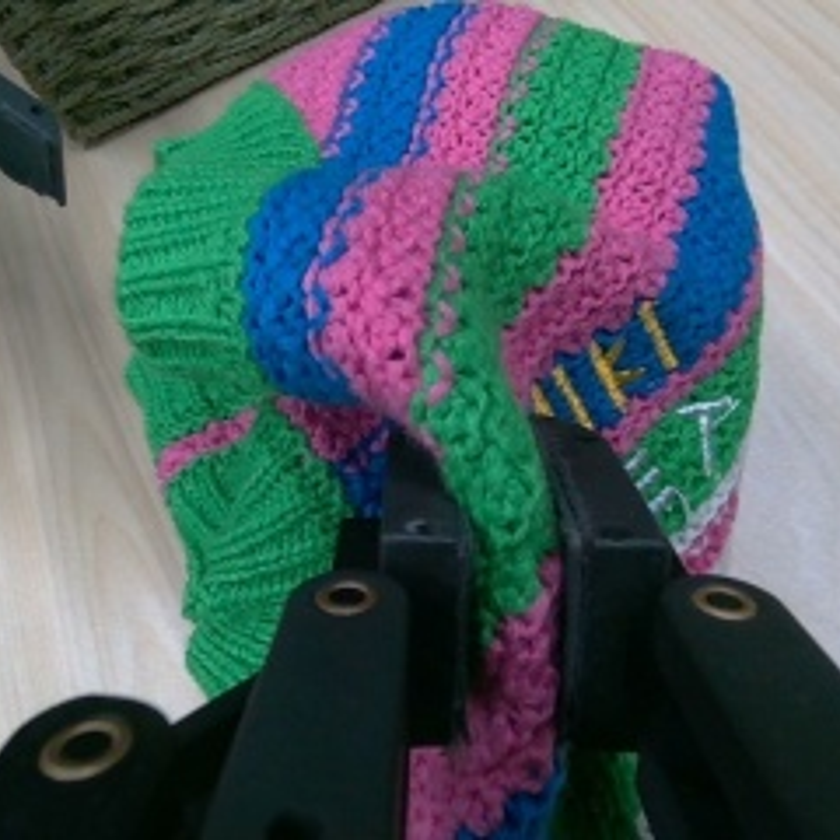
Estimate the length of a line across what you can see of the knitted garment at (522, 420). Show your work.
Real size ≈ 10.7 cm
Opposite edges: (145, 420), (750, 420)
Apparent size = 750 - 145 = 605 px
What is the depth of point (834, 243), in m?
0.231
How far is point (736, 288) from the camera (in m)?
0.108
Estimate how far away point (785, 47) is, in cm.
26.7
